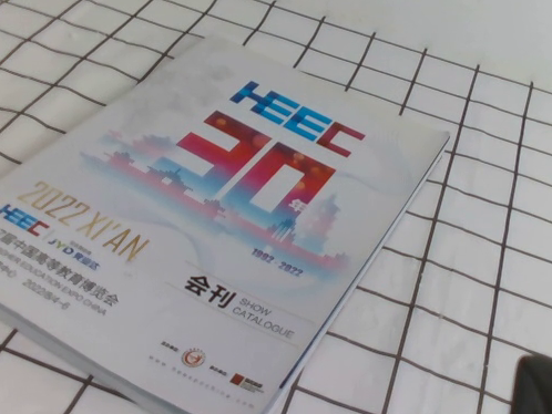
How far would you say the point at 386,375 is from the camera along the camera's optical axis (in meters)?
0.364

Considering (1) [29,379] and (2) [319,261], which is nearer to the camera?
(1) [29,379]

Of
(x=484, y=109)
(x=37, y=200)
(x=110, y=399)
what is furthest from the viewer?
(x=484, y=109)

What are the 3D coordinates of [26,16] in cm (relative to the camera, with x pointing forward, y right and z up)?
(54.2, -19.6, 15.0)

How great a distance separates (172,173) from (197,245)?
6.2 cm

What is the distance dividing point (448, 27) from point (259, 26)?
0.162 m

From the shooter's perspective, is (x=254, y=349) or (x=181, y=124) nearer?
(x=254, y=349)

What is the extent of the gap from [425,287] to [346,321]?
0.198 ft

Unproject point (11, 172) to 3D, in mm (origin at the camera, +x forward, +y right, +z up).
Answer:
(416, -160, 21)

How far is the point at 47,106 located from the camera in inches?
18.67

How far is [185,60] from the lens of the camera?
0.526 m

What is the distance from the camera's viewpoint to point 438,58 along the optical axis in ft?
1.946

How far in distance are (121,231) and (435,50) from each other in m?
0.343

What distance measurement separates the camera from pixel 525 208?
0.475m

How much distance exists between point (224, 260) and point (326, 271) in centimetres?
6.1

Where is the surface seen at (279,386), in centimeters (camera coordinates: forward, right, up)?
(33.8, 0.2, -9.1)

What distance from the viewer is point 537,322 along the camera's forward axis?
40.5 centimetres

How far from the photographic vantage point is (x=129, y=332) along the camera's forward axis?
352 mm

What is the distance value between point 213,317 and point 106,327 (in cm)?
5.5

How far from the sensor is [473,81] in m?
0.576

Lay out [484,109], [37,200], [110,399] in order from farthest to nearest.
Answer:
[484,109] → [37,200] → [110,399]

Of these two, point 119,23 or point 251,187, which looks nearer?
point 251,187

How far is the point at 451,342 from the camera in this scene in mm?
386
